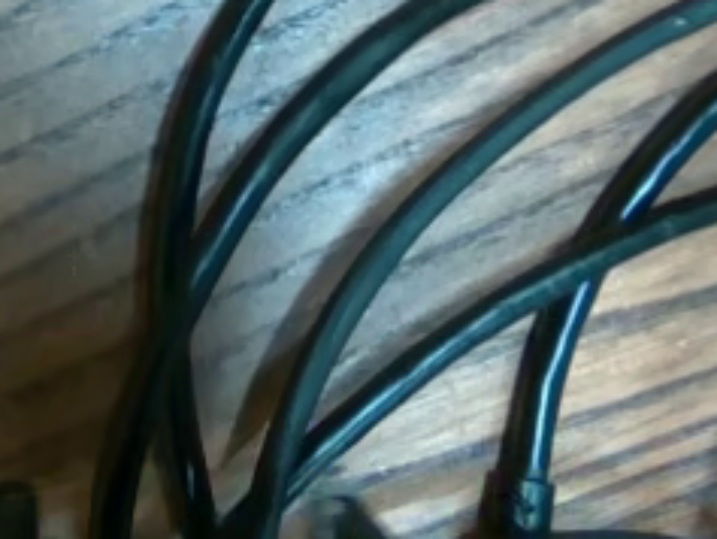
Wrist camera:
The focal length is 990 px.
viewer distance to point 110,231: 12 centimetres
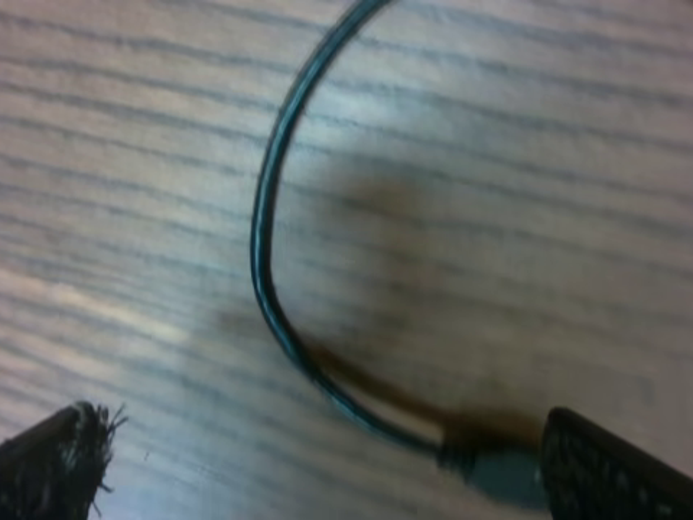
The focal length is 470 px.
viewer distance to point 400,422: 13 centimetres
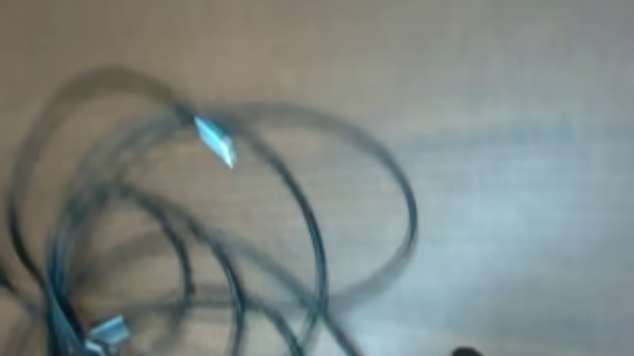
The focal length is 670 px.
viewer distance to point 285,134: 41 centimetres
